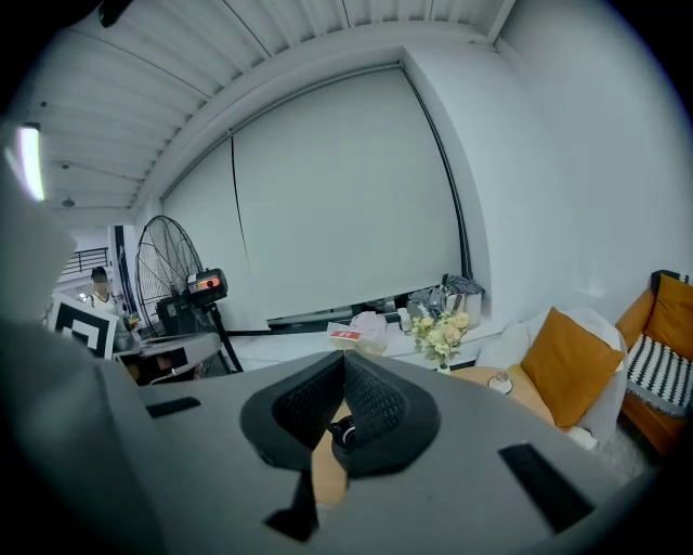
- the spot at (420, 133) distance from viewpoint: 85.4 cm.
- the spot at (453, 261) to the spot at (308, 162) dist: 123.4 cm.
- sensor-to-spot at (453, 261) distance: 99.8 cm.
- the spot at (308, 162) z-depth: 101.9 cm.
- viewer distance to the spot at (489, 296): 78.5 cm.
